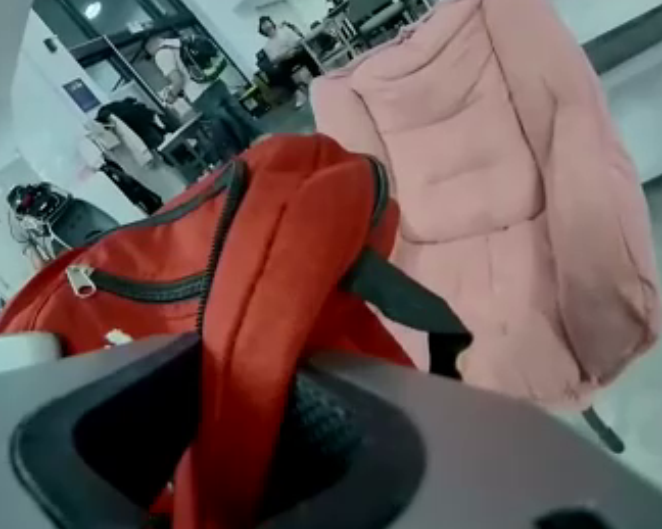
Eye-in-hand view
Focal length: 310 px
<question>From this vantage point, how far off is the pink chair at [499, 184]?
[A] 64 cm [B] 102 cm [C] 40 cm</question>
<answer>[A]</answer>
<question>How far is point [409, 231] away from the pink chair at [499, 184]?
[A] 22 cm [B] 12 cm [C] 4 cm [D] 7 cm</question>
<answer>[A]</answer>
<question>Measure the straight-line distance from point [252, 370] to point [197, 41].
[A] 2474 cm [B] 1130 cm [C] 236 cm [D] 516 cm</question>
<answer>[C]</answer>
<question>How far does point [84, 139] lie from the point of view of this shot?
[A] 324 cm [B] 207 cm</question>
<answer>[B]</answer>
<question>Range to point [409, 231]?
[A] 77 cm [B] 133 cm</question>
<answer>[A]</answer>
